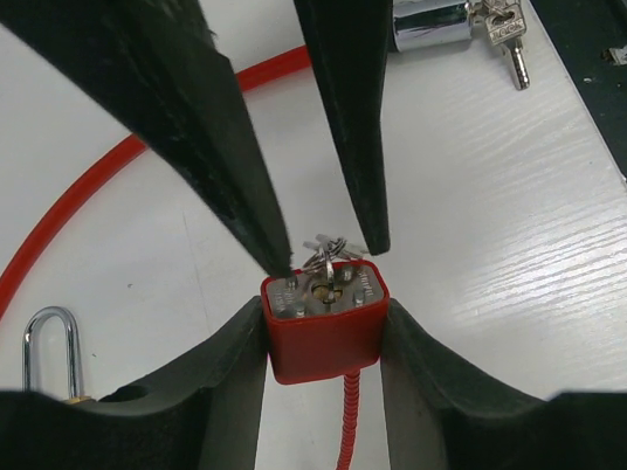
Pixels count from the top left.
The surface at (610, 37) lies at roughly 0.233 metres from the camera.
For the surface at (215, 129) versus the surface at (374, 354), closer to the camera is the surface at (215, 129).
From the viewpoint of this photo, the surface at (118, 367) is 0.307 metres away.
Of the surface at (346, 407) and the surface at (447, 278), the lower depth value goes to the surface at (346, 407).
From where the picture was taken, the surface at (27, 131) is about 0.390 metres away.
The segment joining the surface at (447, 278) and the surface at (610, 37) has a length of 0.154 metres.
